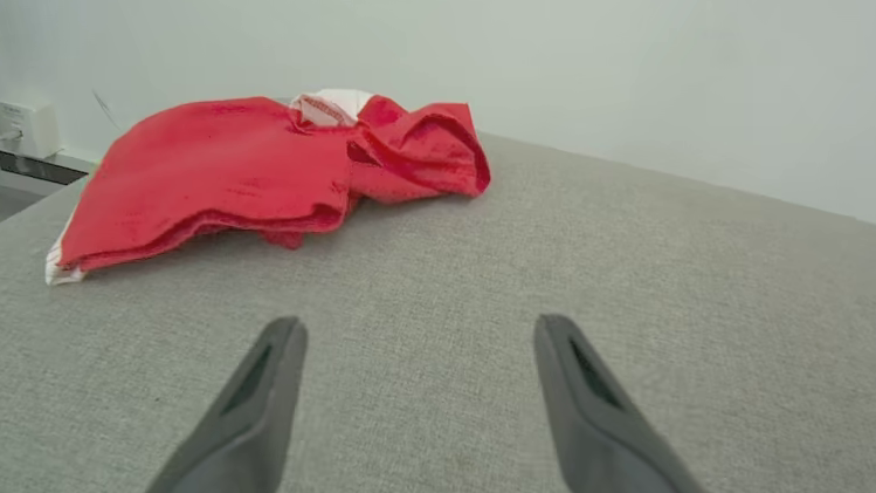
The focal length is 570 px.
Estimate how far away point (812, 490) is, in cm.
21.0
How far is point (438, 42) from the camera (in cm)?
72.7
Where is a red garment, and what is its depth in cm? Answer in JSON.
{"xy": [222, 164], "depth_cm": 27.4}
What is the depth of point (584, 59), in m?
0.692
